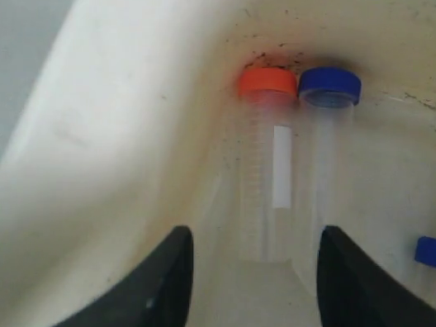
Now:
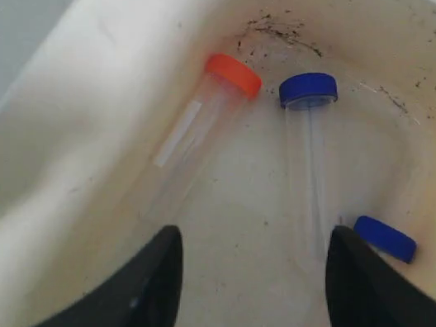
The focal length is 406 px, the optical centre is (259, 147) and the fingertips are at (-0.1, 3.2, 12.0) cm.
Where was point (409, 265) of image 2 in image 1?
out of view
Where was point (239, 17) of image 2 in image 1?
[233, 65]
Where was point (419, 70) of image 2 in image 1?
out of view
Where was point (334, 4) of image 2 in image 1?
[327, 25]
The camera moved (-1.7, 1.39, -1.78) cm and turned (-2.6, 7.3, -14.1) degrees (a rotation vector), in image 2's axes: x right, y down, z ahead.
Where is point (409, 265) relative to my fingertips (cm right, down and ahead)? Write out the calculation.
Match in image 1: out of view, so can't triangulate
Estimated depth ≈ 22.9 cm
Right of the camera = (x - centre x) * depth / focal length = (409 - 259) * 22.9 / 406 = 8.5 cm
Down from the camera = (y - centre y) * depth / focal length = (265 - 147) * 22.9 / 406 = 6.7 cm
From the fingertips = (right, down, depth) - fingertips = (8.5, 6.7, 22.9) - (-0.1, 3.2, 12.0) = (8.6, 3.5, 10.9) cm
Between the fingers? no
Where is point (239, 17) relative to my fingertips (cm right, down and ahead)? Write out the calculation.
Match in image 1: (233, 65)
Lens distortion: small
Without the rotation = (233, 65) rotated by (2.6, -7.3, 14.1) degrees = (204, 34)
Disparity in x = 204 - 239 = -35 px
Pixels from centre = 204 - 259 = -55 px
Depth = (focal length * move right - pixels from centre * move ahead) / disparity = (406 * (-1.7) - (-55) * (-1.78)) / (-35) = (-690.2 - 97.9) / (-35) = -788.1 / (-35) = 22.5 cm
Right of the camera = (x - centre x) * depth / focal length = (239 - 259) * 22.5 / 406 = -1.1 cm
Down from the camera = (y - centre y) * depth / focal length = (17 - 147) * 22.5 / 406 = -7.2 cm
From the fingertips = (right, down, depth) - fingertips = (-1.1, -7.2, 22.5) - (-0.1, 3.2, 12.0) = (-1.0, -10.4, 10.5) cm
Between the fingers? no
